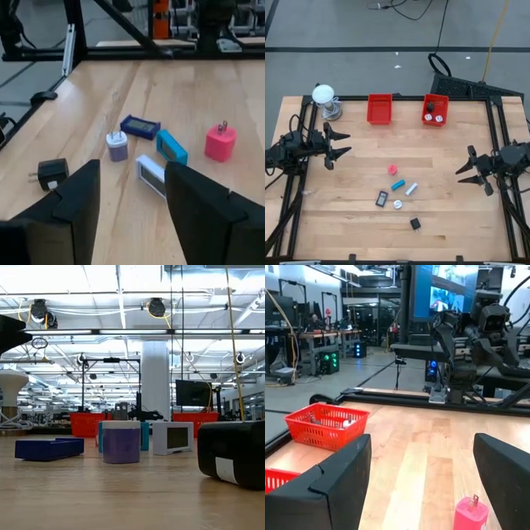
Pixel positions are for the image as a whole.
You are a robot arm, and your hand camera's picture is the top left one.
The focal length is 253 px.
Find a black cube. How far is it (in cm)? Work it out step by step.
Pixel: (52, 172)
Opposite edges: (37, 177), (68, 172)
Size in pixels = sqrt((68 - 37)^2 + (177 - 172)^2) = 31 px
Actual size ≈ 4.1 cm
Depth = focal length * actual size / size in pixels = 253 * 4.1 / 31 = 33.5 cm
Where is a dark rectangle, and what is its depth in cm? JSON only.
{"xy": [140, 126], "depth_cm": 43.4}
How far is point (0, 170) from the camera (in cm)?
39.9
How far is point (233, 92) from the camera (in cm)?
51.7
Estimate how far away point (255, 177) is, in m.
0.330
